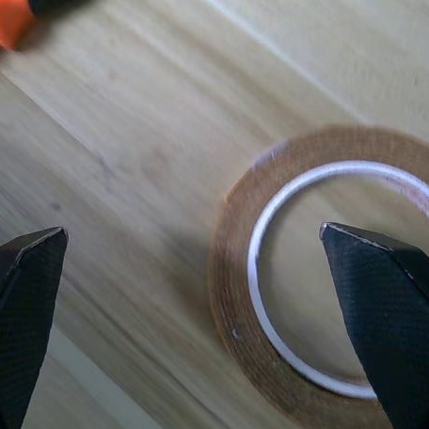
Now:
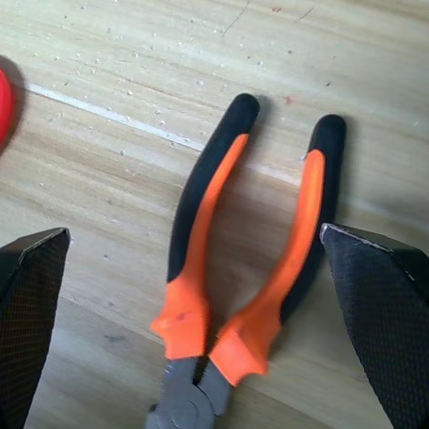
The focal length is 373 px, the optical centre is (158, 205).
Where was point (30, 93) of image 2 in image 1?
out of view
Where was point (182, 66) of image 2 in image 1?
out of view
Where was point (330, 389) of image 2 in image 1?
[26, 90]
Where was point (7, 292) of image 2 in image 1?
on the gripper
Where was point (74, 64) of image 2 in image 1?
out of view
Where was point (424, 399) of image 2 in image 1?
on the gripper
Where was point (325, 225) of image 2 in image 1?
on the gripper
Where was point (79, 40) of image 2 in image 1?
out of view
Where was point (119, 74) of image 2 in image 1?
out of view
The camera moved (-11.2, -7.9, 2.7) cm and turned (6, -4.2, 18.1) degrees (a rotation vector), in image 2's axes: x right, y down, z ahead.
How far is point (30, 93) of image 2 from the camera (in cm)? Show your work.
In image 1: out of view, so can't triangulate
Estimated depth ≈ 17.7 cm
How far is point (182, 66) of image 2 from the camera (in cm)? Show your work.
In image 1: out of view, so can't triangulate
Estimated depth ≈ 16.9 cm
